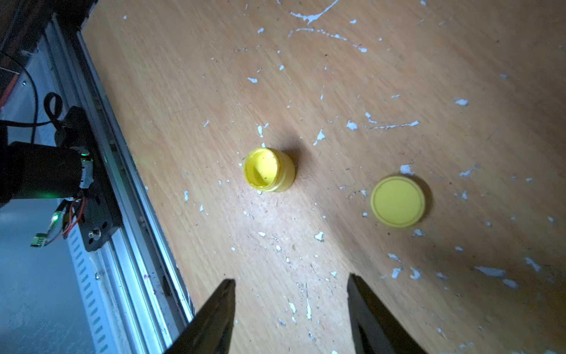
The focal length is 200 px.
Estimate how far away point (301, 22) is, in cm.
17.9
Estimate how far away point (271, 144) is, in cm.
18.3
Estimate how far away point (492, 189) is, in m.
0.122
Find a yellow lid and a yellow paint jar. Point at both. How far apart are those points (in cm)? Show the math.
Yellow lid: at (398, 196), depth ≈ 13.3 cm
Yellow paint jar: at (268, 165), depth ≈ 15.5 cm
Gap across the image ≈ 9.1 cm
Depth gap = 15.5 - 13.3 = 2.2 cm
Total distance = √(gap across the image² + depth gap²) = √(9.1² + 2.2²) = 9.4 cm
